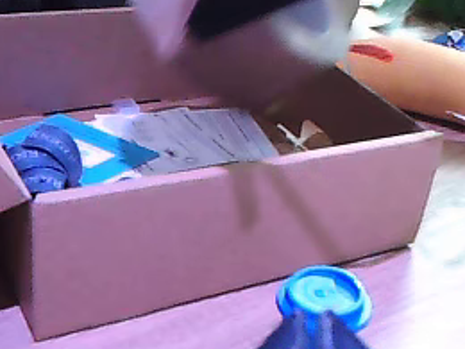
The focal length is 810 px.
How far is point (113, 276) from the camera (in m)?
0.328
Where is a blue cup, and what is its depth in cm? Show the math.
Pixel: (324, 294)
Edges: (281, 285), (370, 305)
Span in pixels = sqrt((370 - 281)^2 + (305 - 285)^2) = 91 px
Actual span ≈ 3.5 cm
Distance from the camera = focal length * actual span / span in pixels = 810 * 3.5 / 91 = 31.2 cm
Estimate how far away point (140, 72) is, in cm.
52.7
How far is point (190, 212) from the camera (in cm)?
33.0
